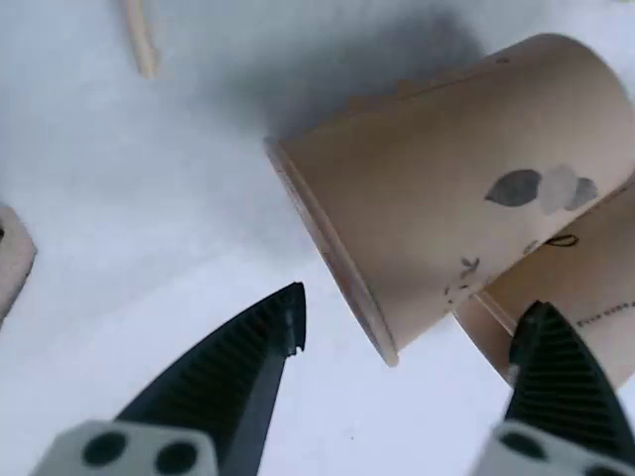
How far does pixel (x=296, y=44) lie from the point of view of this shot? Answer in a sentence. Looking through the camera, pixel (x=296, y=44) is about 147 mm away.
Estimate how far pixel (x=254, y=196) lies from pixel (x=37, y=378) in the physical scene. Answer in a sentence. The straight-line distance between pixel (x=37, y=378) and pixel (x=254, y=196) is 116 mm.
Which is farther away in this picture, pixel (x=206, y=207) or pixel (x=221, y=370)? Answer in a sentence. Of the two, pixel (x=206, y=207) and pixel (x=221, y=370), the farther is pixel (x=206, y=207).
Pixel (x=37, y=378) closer than 420 mm to the lens? Yes.
Farther one, pixel (x=254, y=196) or pixel (x=198, y=447)? Answer in a sentence. For pixel (x=254, y=196) versus pixel (x=198, y=447), the deeper object is pixel (x=254, y=196).
Depth of pixel (x=168, y=375) from the viewer? Answer in a sentence. The estimated depth of pixel (x=168, y=375) from the camera is 93 mm.
